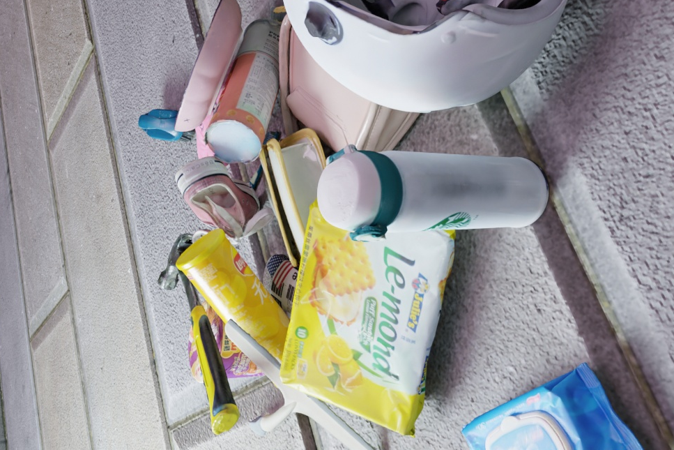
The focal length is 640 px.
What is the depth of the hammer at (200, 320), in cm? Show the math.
Opposite edges: (172, 245), (223, 433)
True span parallel to the image plane ≈ 26.0 cm
Span in the image = √((223 - 172)² + (433 - 245)²) = 195 px
Distance from the camera = focal length · true span / span in the image = 640 · 26.0 / 195 = 85.3 cm
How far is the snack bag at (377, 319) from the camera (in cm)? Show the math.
Opposite edges: (434, 231), (395, 432)
True span parallel to the image plane ≈ 21.9 cm
Span in the image = √((434 - 395)² + (432 - 231)²) = 205 px
Distance from the camera = focal length · true span / span in the image = 640 · 21.9 / 205 = 68.4 cm
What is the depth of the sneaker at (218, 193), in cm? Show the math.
Opposite edges: (182, 167), (255, 232)
True span parallel to the image plane ≈ 13.0 cm
Span in the image = √((255 - 182)² + (232 - 167)²) = 98 px
Distance from the camera = focal length · true span / span in the image = 640 · 13.0 / 98 = 84.9 cm
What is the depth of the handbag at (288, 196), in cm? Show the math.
Opposite edges: (268, 140), (298, 263)
True span parallel to the image plane ≈ 16.0 cm
Span in the image = √((298 - 268)² + (263 - 140)²) = 127 px
Distance from the camera = focal length · true span / span in the image = 640 · 16.0 / 127 = 80.6 cm
